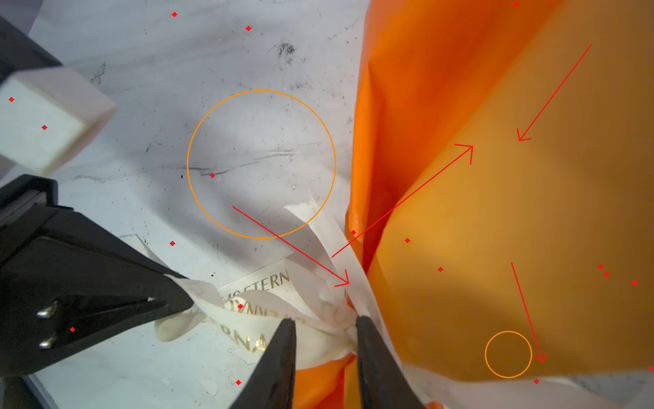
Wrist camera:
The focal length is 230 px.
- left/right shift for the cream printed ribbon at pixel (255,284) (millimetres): 54 to the left
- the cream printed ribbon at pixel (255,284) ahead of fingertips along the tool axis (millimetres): 79
